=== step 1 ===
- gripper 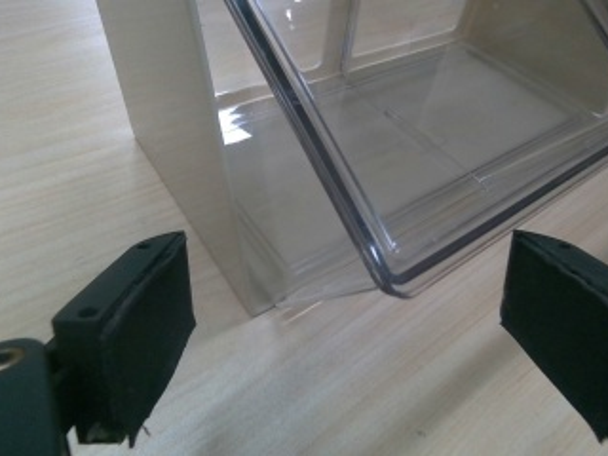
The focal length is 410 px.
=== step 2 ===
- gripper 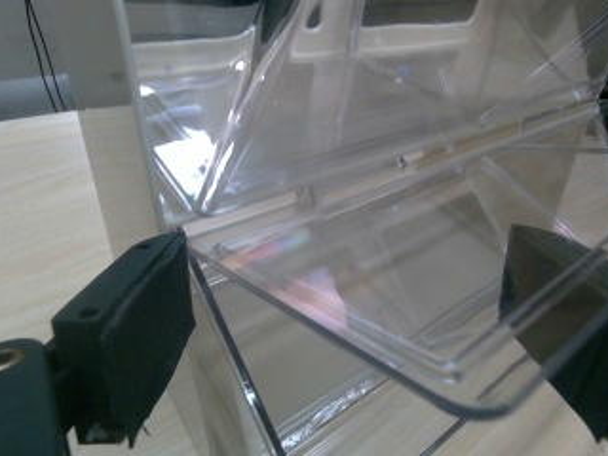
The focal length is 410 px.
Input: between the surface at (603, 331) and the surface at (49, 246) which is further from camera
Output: surface at (49, 246)
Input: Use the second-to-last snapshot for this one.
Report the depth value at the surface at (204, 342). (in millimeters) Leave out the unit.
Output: 152
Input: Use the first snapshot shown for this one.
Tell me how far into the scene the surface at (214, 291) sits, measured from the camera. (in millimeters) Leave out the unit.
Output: 166
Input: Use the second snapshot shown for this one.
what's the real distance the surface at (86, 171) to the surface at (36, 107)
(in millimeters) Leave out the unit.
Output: 1335
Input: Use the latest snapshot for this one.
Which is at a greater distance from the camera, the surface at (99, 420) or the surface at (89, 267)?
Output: surface at (89, 267)
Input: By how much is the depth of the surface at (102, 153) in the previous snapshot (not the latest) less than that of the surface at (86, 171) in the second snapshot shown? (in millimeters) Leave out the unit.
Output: 112
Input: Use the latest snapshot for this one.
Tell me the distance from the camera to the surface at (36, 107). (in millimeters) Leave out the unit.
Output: 1381
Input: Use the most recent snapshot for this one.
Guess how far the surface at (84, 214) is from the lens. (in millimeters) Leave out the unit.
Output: 288
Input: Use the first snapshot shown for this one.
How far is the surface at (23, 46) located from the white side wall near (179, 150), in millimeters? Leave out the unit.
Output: 197
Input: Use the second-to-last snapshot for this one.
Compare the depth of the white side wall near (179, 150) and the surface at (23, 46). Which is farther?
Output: surface at (23, 46)
